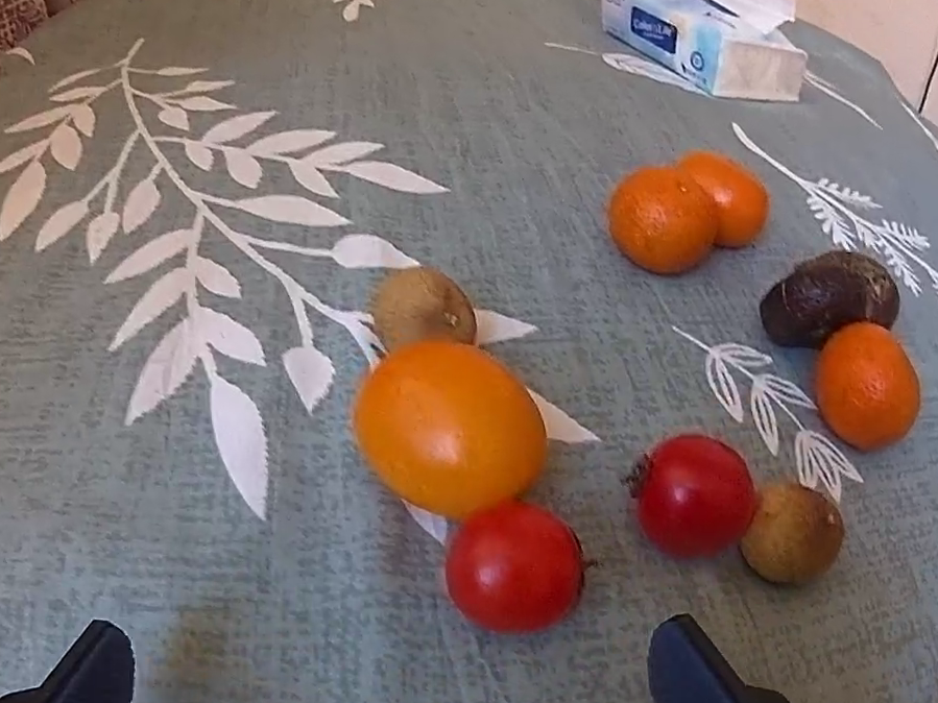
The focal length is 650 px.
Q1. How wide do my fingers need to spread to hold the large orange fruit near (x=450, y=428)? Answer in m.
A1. 0.041 m

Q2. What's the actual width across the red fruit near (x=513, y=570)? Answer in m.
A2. 0.027 m

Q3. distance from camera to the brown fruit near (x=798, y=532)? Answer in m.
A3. 0.126 m

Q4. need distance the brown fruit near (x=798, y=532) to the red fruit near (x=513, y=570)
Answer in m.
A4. 0.072 m

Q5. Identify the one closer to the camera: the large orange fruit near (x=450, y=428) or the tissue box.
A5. the large orange fruit

